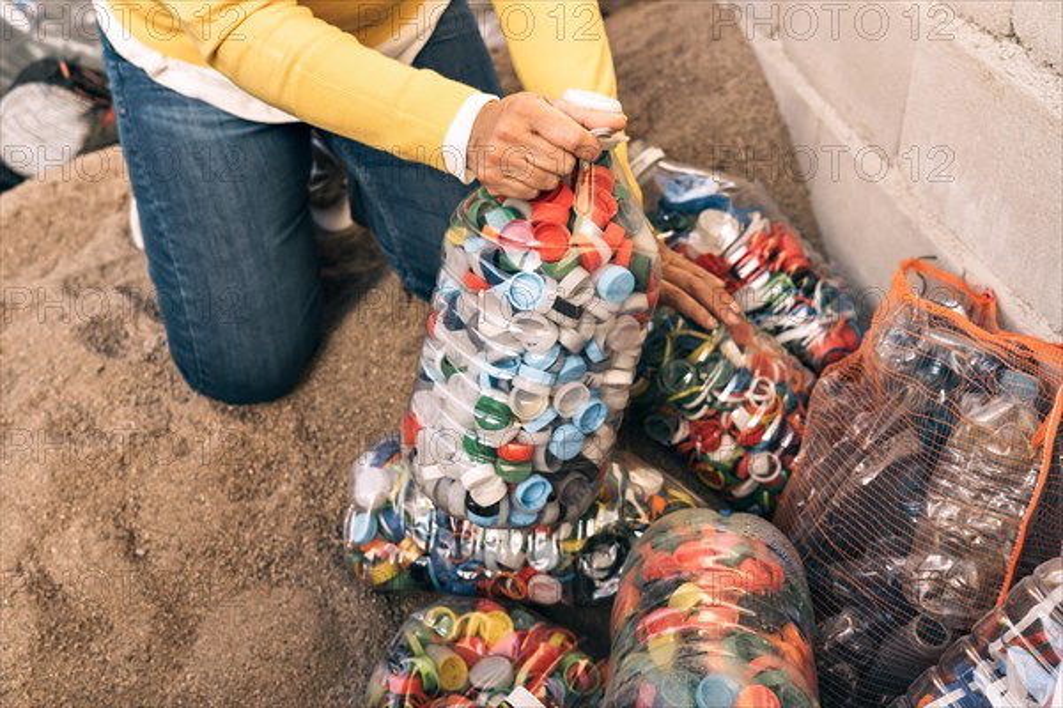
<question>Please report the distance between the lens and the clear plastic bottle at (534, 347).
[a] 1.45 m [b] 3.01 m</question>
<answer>[a]</answer>
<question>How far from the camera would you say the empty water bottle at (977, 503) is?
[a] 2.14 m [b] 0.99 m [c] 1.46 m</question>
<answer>[c]</answer>
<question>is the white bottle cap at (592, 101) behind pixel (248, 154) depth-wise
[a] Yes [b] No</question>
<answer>[b]</answer>
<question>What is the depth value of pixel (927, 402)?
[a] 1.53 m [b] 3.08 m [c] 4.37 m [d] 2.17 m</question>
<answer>[a]</answer>
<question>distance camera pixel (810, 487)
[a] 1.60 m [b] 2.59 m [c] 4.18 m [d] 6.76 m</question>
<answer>[a]</answer>
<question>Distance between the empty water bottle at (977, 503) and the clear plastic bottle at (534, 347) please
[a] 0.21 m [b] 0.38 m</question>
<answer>[b]</answer>
